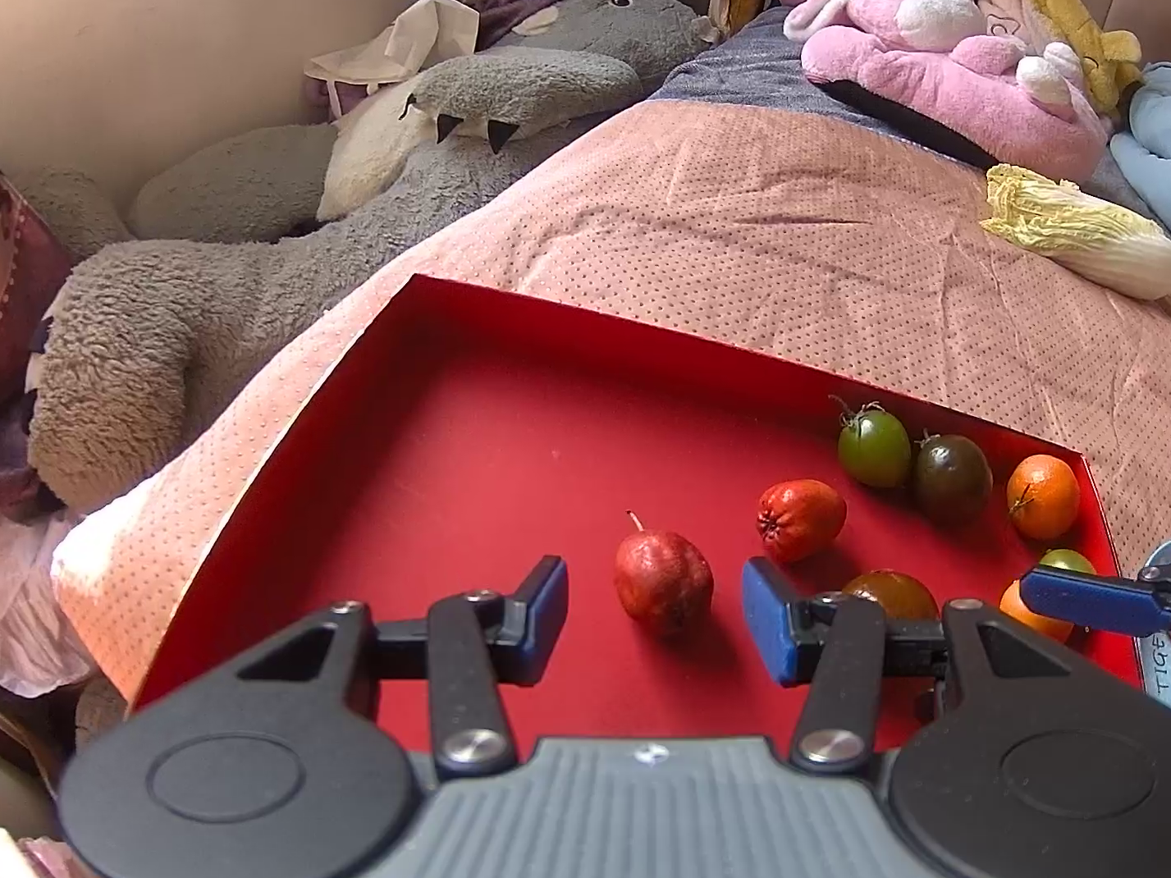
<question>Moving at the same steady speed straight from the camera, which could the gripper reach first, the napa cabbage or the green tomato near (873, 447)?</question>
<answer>the green tomato</answer>
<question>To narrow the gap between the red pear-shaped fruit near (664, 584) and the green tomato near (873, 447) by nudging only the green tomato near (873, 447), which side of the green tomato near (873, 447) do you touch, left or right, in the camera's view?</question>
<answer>right</answer>
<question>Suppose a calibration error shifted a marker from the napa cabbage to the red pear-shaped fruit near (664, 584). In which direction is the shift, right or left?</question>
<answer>left</answer>
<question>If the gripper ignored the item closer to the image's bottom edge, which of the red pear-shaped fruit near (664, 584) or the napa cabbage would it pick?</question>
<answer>the napa cabbage</answer>
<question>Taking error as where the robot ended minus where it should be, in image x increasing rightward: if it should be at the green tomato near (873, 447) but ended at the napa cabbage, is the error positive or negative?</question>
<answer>positive</answer>
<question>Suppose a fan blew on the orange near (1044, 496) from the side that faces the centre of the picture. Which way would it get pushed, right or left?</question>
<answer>right</answer>
